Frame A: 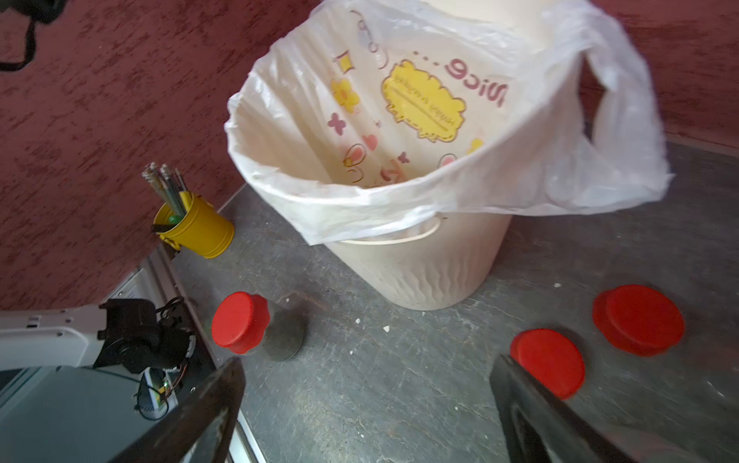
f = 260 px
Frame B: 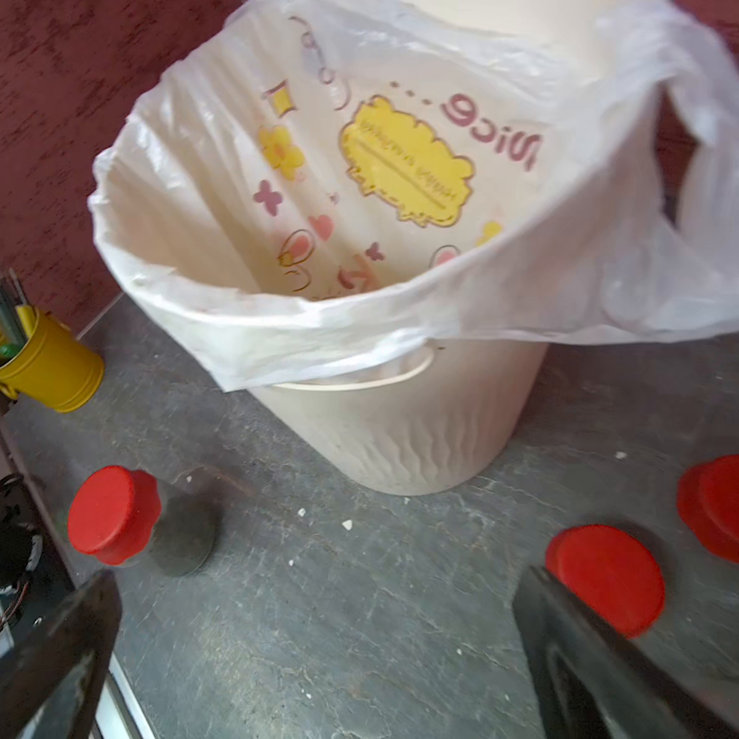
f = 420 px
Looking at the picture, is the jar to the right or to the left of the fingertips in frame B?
left

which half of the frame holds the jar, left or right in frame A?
left

